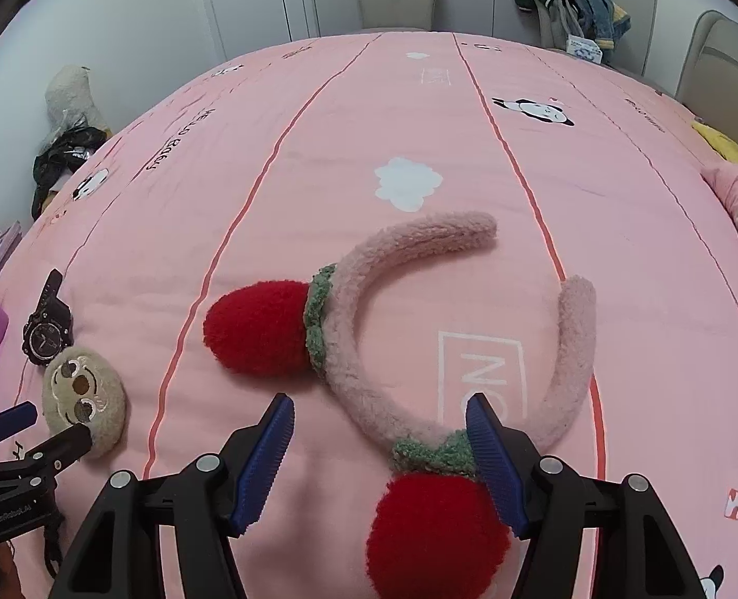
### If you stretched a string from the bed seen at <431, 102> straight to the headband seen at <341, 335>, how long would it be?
~15.3 inches.

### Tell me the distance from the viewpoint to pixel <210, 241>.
~9.5 inches.

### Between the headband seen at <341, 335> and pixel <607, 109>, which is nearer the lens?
The headband seen at <341, 335>.

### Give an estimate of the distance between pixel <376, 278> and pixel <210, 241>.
~6.1 inches.

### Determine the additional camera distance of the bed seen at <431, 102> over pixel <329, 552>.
~10.5 inches.

